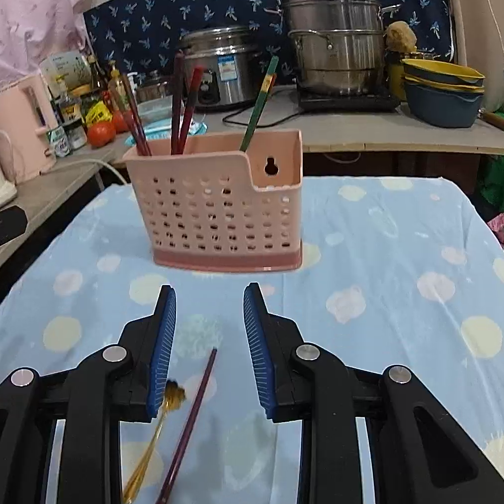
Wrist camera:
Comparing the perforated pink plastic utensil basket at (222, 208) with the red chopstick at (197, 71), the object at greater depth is the perforated pink plastic utensil basket.
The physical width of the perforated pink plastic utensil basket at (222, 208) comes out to 17.7 cm.
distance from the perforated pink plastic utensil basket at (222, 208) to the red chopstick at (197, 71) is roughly 13.8 cm
